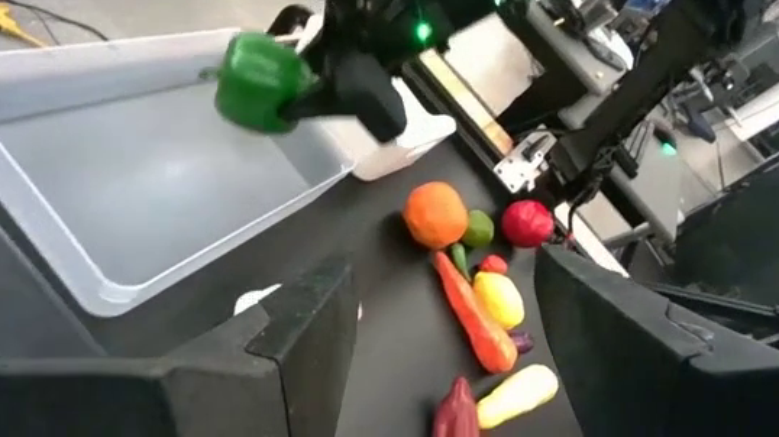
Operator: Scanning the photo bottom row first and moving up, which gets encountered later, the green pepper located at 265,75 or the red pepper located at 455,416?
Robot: The green pepper
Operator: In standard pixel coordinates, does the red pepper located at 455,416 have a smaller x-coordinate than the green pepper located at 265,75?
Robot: No
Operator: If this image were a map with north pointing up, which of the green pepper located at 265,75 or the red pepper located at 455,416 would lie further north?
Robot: The green pepper
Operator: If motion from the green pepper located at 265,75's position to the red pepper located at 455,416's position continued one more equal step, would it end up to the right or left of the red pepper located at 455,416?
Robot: Right
